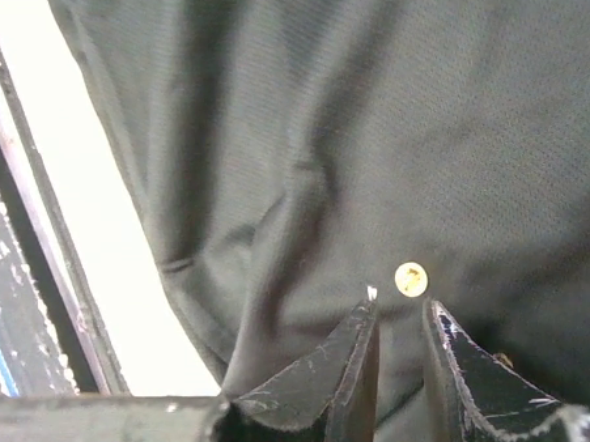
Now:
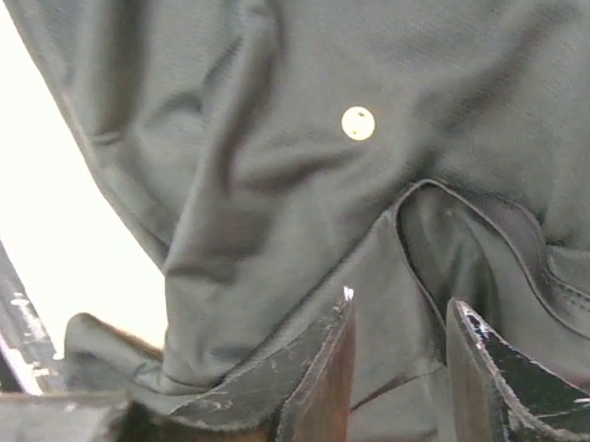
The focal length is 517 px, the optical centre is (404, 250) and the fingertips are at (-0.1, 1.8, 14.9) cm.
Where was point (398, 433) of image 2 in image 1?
out of view
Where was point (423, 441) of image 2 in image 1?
out of view
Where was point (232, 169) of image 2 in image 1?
[278, 314]
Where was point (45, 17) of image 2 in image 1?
[133, 151]
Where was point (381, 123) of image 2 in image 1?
[434, 283]
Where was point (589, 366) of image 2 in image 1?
out of view
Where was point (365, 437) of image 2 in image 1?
out of view
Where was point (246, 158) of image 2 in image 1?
[293, 304]
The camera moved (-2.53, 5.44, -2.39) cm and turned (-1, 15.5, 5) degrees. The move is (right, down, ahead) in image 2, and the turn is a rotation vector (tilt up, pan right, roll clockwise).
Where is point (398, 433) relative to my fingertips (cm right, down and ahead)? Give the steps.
Same point in image 1: out of view, so can't triangulate
Estimated depth ≈ 21.2 cm
Right of the camera = (x - centre x) × depth / focal length = (398 - 404) × 21.2 / 517 = -0.2 cm
Down from the camera = (y - centre y) × depth / focal length = (433 - 250) × 21.2 / 517 = 7.5 cm
From the fingertips = (right, down, depth) - fingertips = (-0.2, 7.5, 21.2) - (-0.1, 1.8, 14.9) = (-0.1, 5.7, 6.3) cm
Between the fingers? no
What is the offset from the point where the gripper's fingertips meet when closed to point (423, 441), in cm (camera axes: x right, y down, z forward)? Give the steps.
Same point in image 1: out of view, so can't triangulate
Estimated depth ≈ 21.0 cm
Right of the camera = (x - centre x) × depth / focal length = (423 - 404) × 21.0 / 517 = 0.8 cm
Down from the camera = (y - centre y) × depth / focal length = (441 - 250) × 21.0 / 517 = 7.8 cm
From the fingertips = (right, down, depth) - fingertips = (0.8, 7.8, 21.0) - (-0.1, 1.8, 14.9) = (0.9, 6.0, 6.1) cm
Between the fingers? no
